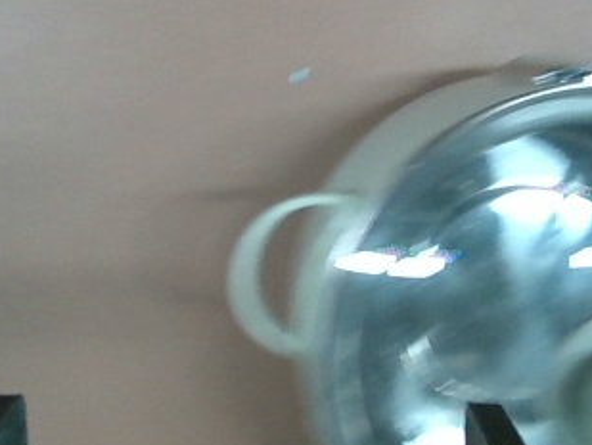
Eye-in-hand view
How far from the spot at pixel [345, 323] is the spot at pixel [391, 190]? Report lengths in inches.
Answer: 2.2 inches
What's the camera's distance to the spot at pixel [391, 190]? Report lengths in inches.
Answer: 11.7 inches
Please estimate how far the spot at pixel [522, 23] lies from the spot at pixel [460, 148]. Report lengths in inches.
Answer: 6.2 inches
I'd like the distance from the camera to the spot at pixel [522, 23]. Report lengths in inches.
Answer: 16.5 inches
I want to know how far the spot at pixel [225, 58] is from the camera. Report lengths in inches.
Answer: 16.4 inches
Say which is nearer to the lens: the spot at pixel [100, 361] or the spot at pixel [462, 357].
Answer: the spot at pixel [462, 357]
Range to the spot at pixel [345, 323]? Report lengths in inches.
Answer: 12.0 inches
